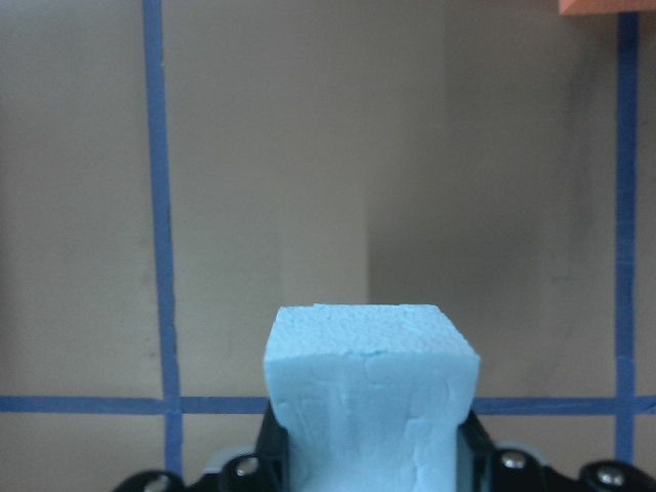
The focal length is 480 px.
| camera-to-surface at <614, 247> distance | 0.243 metres |
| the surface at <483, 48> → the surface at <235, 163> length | 0.140 metres |
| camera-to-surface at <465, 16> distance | 0.239 metres |
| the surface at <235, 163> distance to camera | 0.253 metres |
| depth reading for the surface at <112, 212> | 0.259 metres |
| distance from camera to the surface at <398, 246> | 0.251 metres |
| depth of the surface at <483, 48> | 0.240 metres |
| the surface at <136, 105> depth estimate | 0.254 metres |
